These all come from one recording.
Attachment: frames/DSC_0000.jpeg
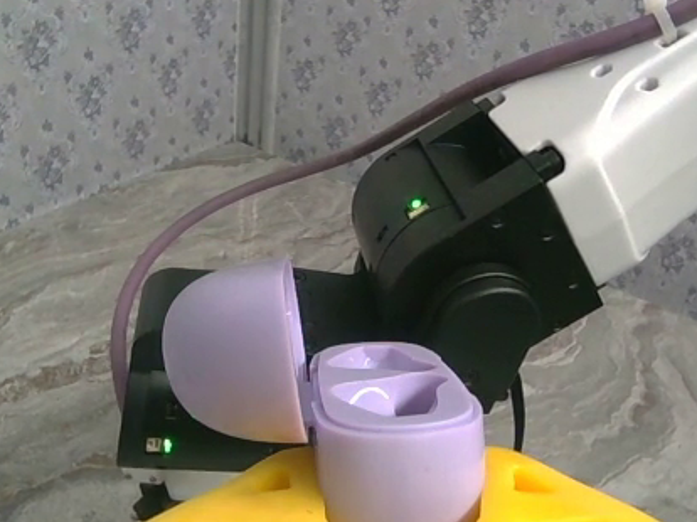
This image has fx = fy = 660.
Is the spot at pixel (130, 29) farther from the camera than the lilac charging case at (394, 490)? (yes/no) yes
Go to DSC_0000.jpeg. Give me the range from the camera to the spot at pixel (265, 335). 7.4 cm
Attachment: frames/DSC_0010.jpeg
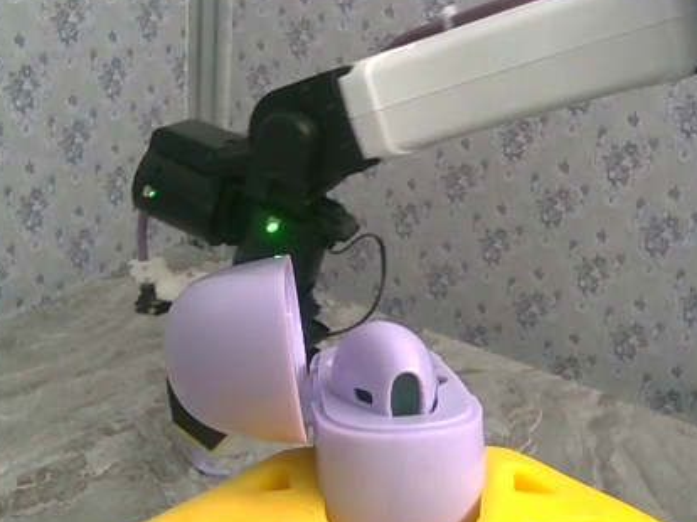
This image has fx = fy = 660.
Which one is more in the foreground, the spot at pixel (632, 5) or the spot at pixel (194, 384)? the spot at pixel (194, 384)
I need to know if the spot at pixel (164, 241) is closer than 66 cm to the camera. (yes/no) no
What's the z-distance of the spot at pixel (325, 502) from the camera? 7.5 cm
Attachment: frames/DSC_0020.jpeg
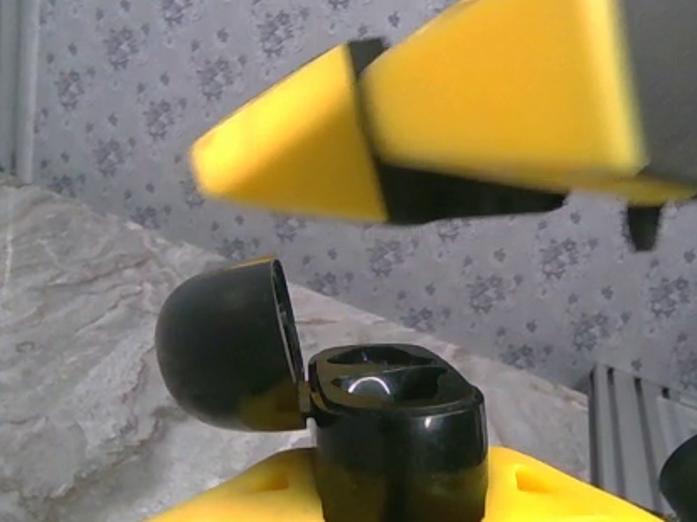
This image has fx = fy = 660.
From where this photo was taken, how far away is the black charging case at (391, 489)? 7.0 cm
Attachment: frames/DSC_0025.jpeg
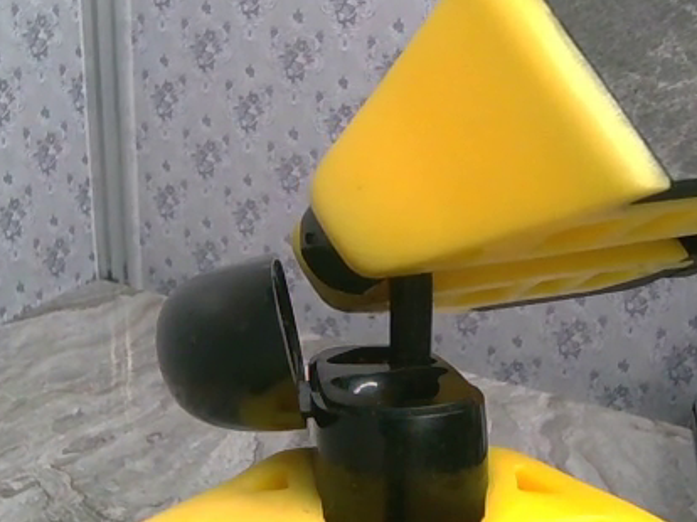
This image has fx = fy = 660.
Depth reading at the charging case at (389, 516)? 7.0 cm
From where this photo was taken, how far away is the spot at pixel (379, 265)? 8.2 cm
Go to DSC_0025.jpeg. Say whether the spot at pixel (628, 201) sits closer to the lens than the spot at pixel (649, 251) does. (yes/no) yes
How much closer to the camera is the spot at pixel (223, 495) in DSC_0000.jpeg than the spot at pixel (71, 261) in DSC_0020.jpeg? 55.2 cm
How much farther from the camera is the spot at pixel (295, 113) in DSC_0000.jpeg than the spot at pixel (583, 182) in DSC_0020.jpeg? 83.4 cm
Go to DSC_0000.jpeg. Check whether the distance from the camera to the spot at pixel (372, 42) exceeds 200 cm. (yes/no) no
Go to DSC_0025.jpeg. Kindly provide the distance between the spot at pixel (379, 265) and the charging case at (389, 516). 2.9 cm
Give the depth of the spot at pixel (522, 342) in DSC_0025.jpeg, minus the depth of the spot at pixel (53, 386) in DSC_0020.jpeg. 25.7 cm
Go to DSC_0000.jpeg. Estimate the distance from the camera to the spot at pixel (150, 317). 22.1 cm
